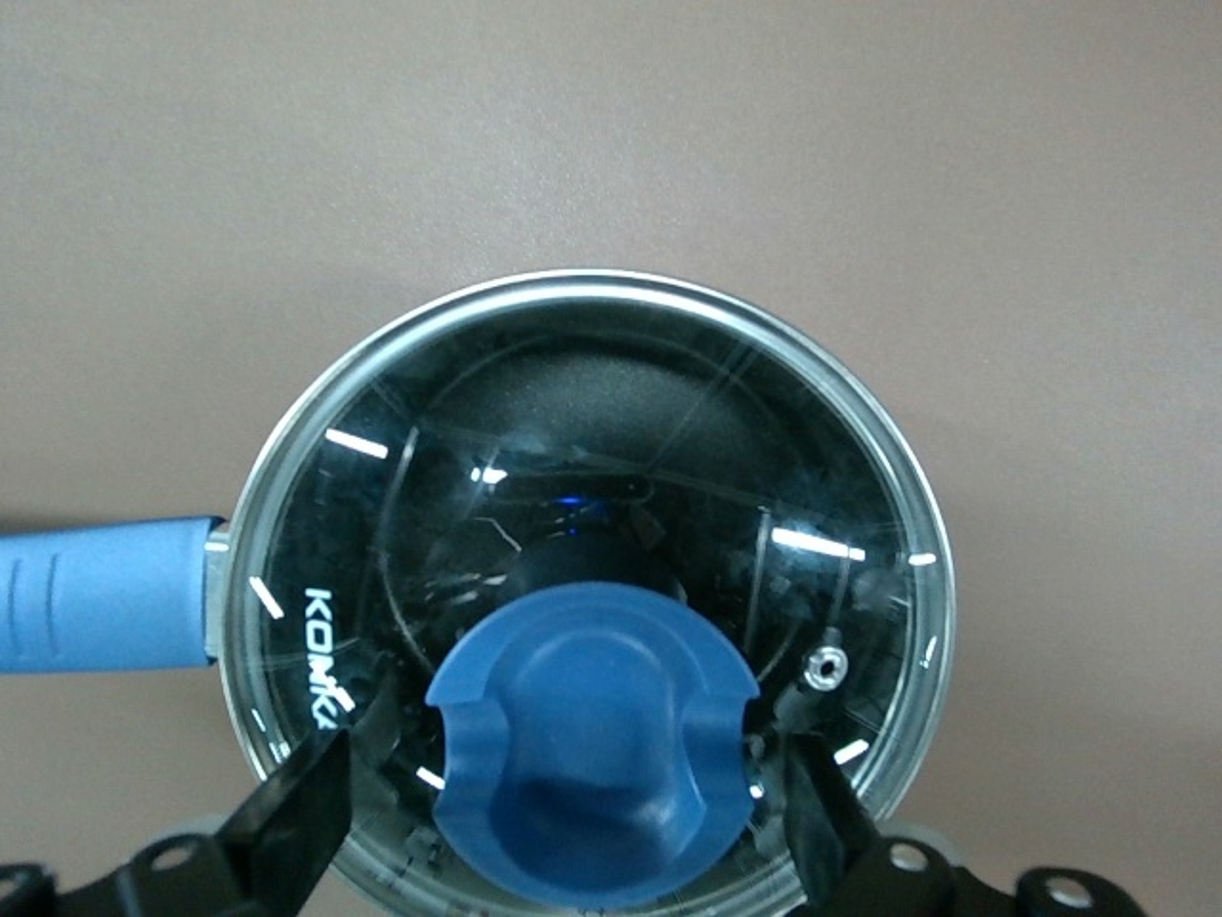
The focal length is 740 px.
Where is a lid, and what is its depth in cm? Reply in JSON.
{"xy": [537, 419], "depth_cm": 18.7}
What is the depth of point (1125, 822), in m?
0.279
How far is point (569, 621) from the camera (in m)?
0.129
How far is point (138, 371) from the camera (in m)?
0.241
